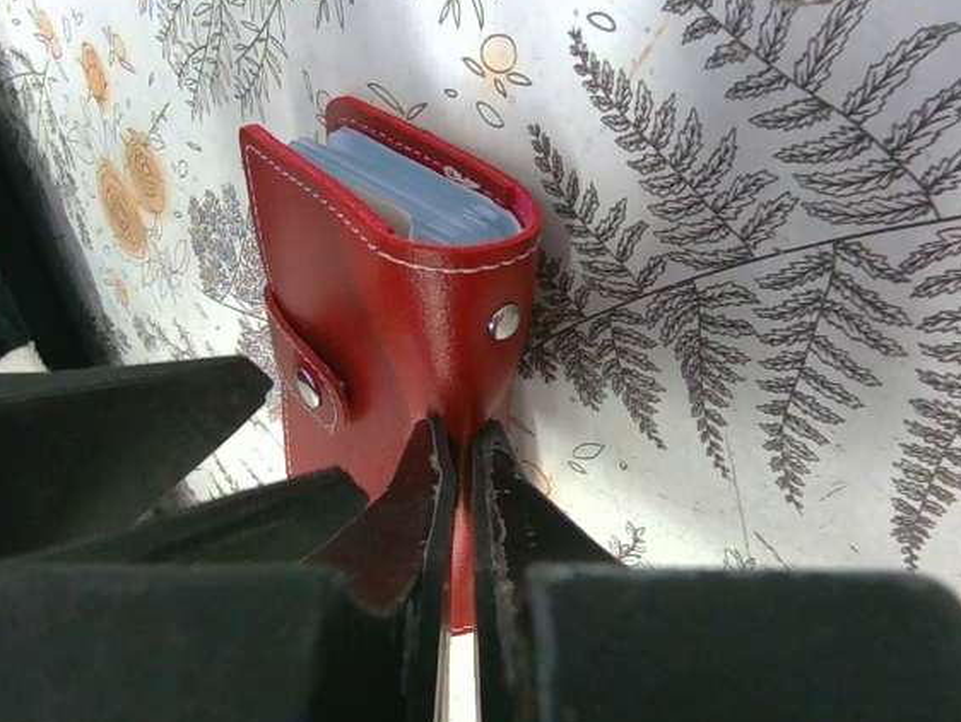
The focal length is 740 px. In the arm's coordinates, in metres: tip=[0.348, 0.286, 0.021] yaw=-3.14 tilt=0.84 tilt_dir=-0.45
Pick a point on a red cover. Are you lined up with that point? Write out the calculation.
Red cover: pixel (385, 301)
Going straight down, the gripper lands at: (521, 400)
Gap right in the picture ≈ -0.006 m
Gap up in the picture ≈ 0.032 m
Picture right, in the arm's axes = (cos(yaw), sin(yaw)) = (cos(-3.14), sin(-3.14)) = (-1.000, -0.002)
Picture up, in the arm's axes = (-sin(yaw), cos(yaw)) = (0.002, -1.000)
Move = gap right × picture right + gap up × picture up = -0.006 × (-1.000, -0.002) + 0.032 × (0.002, -1.000) = (0.006, -0.032) m
New position = tip + move = (0.348, 0.286) + (0.006, -0.032) = (0.354, 0.254) m
Length of the move = √(0.006² + (-0.032)²) = 0.033 m
Lined up (within 0.02 m)? 0.033 ≥ 0.02, so no
